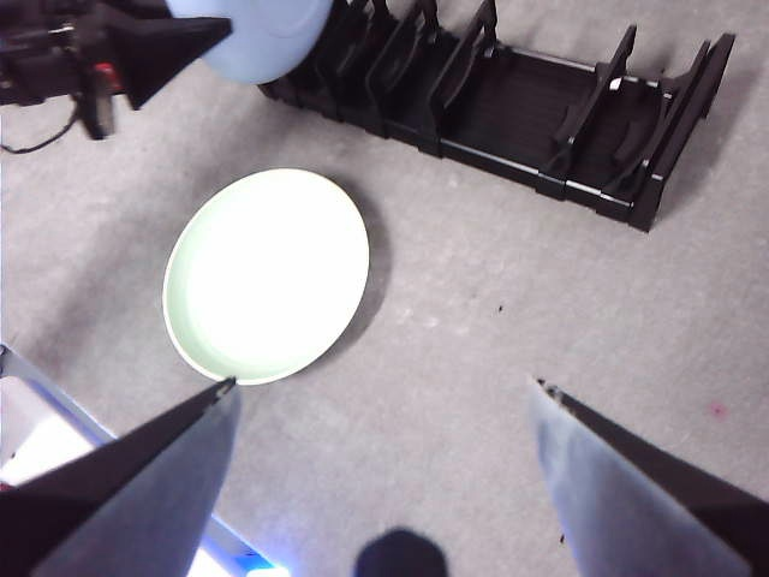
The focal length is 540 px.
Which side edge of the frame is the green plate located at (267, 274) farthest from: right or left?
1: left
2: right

2

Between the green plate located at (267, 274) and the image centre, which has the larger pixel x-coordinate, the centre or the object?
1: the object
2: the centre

2

